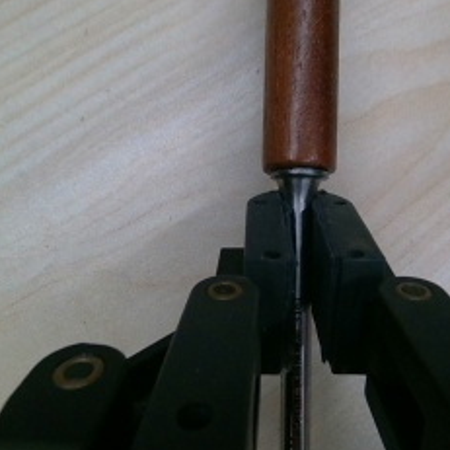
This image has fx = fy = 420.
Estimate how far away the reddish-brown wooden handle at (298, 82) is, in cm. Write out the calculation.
Real size ≈ 1.6 cm
Edge pixels: (266, 82), (336, 84)
Size in pixels = √((336 - 266)² + (84 - 82)²) = 70 px
Distance from the camera = focal length · real size / size in pixels = 420 · 1.6 / 70 = 9.6 cm
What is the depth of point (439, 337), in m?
0.063
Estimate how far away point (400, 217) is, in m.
0.124
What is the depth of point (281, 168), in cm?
9.5
